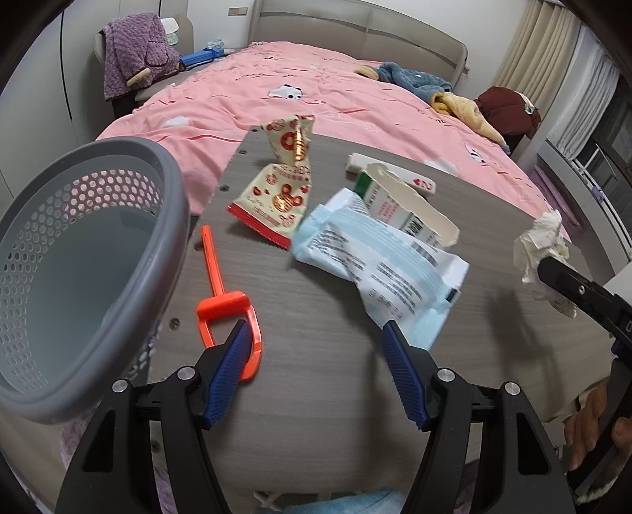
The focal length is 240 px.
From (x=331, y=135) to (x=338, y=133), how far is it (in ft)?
0.058

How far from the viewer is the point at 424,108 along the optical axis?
74.8cm

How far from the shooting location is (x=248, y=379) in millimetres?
111

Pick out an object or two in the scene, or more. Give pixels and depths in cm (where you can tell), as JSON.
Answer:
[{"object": "torn box", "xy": [403, 206], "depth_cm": 15.2}, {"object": "bin", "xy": [91, 253]}, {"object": "blue-white wrapper", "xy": [379, 257], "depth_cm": 12.8}]

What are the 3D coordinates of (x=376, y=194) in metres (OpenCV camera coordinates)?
(0.041, -0.053, 0.161)

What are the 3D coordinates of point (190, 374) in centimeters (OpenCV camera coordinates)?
(-4.3, 3.5, 6.9)

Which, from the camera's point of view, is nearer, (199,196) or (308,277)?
(308,277)

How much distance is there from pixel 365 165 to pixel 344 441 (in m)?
0.209

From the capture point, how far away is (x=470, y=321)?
158 millimetres

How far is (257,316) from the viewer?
5.15 inches

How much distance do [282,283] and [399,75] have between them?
1.235m

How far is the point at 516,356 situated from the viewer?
0.149 m

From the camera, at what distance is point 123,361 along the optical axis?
8.7 centimetres

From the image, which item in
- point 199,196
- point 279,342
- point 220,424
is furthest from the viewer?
point 199,196

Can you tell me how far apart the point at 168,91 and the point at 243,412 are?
2.646 ft

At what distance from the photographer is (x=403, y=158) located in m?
0.262

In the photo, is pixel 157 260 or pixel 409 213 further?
pixel 409 213

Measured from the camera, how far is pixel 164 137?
34.8 cm
